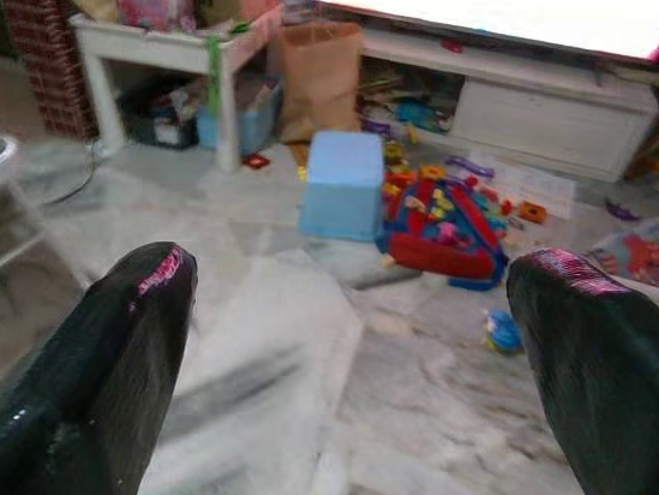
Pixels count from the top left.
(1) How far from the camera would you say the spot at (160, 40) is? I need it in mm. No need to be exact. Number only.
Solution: 1276
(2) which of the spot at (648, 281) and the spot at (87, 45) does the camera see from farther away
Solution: spot at (87, 45)
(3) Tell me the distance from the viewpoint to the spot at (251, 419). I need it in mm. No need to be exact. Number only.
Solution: 922
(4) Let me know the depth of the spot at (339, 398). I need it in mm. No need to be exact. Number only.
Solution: 971
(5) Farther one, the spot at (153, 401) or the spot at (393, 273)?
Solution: spot at (393, 273)
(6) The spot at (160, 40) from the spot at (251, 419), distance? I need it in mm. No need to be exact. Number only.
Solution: 1001
